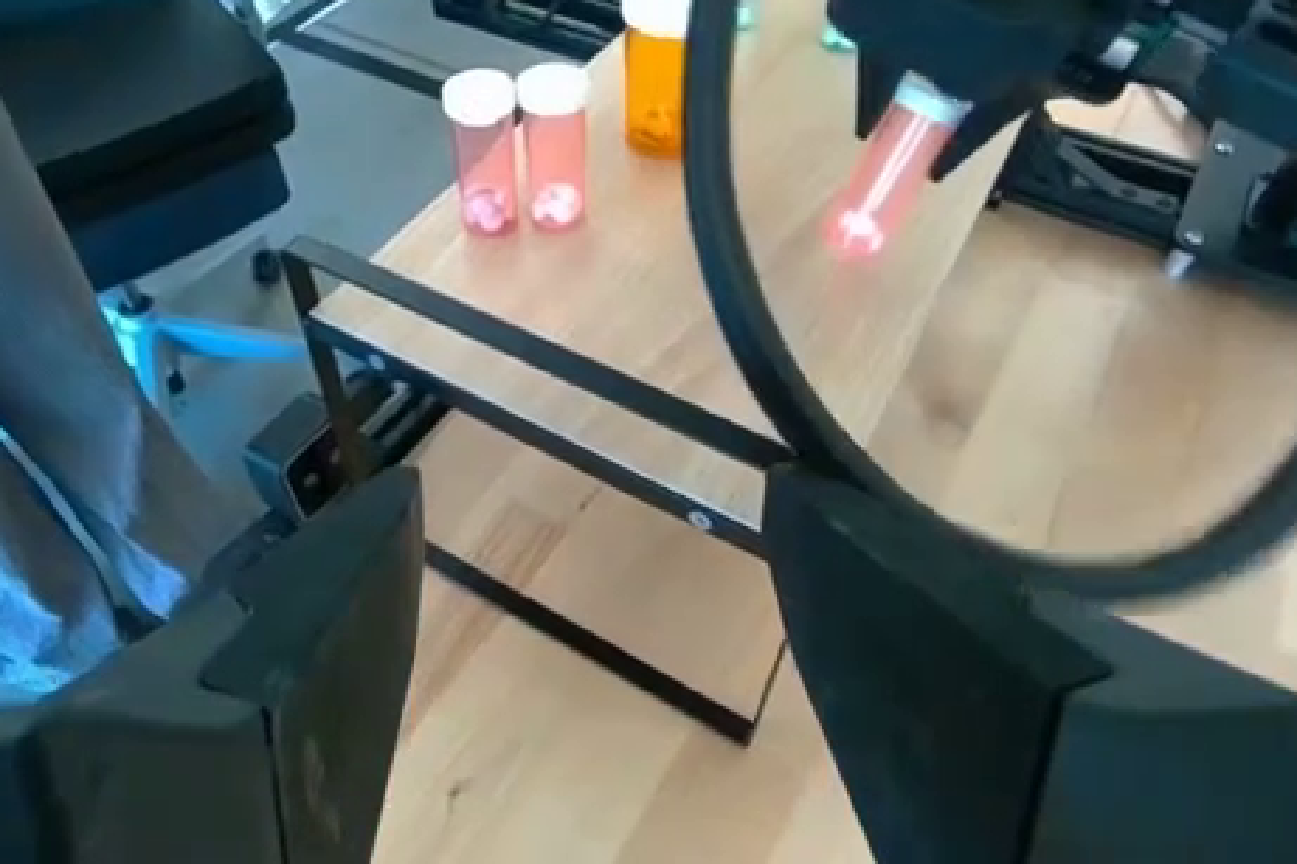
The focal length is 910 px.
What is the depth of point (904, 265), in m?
0.344
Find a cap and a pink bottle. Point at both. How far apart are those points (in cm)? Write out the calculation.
Cap: pixel (482, 88), depth ≈ 32.8 cm
Pink bottle: pixel (550, 85), depth ≈ 32.7 cm
Gap in the image plane ≈ 2.4 cm
Depth gap = 32.8 - 32.7 = 0.1 cm
Distance = √(gap in the image plane² + depth gap²) = √(2.4² + 0.1²) = 2.4 cm
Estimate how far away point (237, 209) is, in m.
1.108
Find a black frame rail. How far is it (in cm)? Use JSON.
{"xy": [308, 257], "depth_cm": 31.3}
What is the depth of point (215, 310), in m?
1.576
